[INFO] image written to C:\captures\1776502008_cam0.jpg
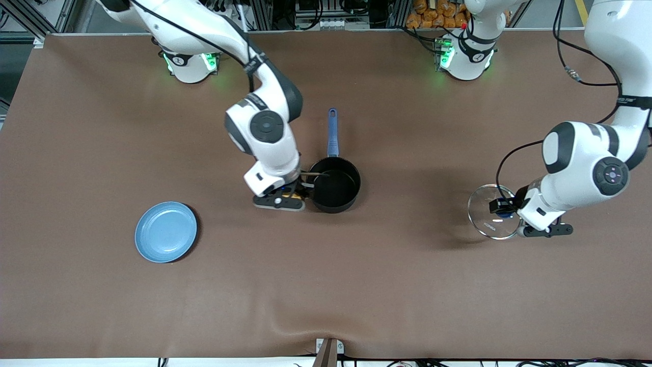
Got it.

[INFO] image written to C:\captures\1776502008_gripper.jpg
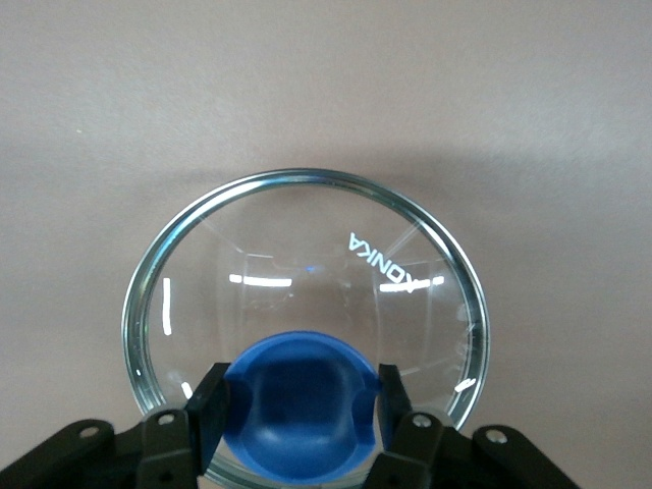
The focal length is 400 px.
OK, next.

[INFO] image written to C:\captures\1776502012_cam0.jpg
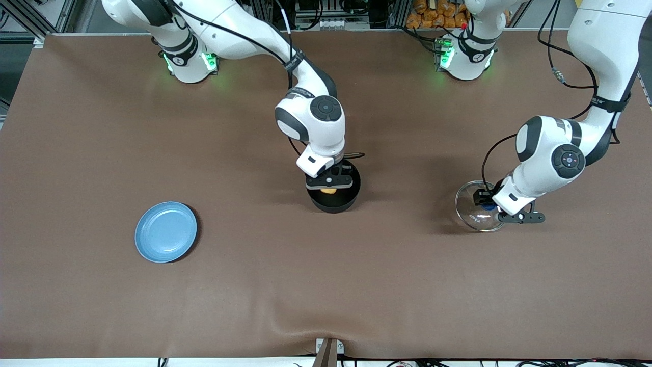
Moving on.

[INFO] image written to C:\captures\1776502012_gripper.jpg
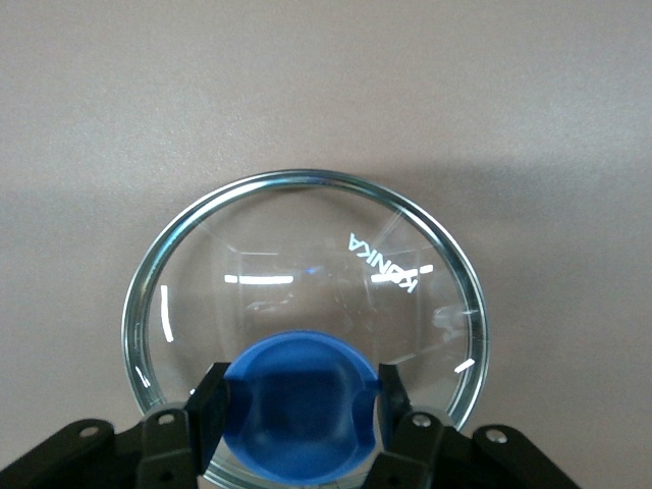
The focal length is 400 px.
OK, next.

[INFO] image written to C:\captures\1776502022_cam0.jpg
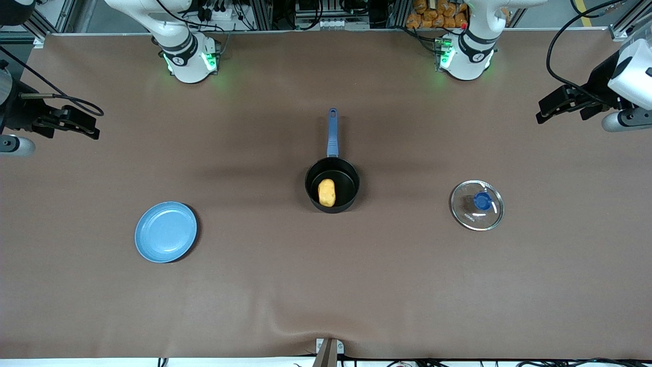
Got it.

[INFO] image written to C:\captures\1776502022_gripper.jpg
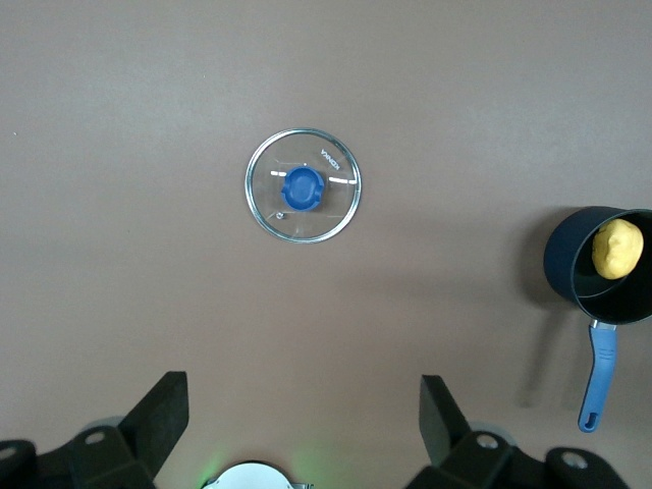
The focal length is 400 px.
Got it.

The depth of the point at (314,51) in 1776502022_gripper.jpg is 56 cm.
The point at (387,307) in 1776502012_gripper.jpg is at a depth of 20 cm.
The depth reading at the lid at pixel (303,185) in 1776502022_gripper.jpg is 54 cm.
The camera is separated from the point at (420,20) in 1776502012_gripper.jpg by 19 cm.
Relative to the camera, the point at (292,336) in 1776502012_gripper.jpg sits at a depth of 14 cm.
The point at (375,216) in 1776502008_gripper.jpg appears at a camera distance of 24 cm.
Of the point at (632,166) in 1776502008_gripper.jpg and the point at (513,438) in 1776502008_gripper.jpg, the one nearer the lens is the point at (513,438) in 1776502008_gripper.jpg.
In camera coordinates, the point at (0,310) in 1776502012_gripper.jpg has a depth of 21 cm.
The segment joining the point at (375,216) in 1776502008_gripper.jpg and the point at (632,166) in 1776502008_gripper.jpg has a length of 18 cm.
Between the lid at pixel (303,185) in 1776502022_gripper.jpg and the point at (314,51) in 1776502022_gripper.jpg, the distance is 19 cm.
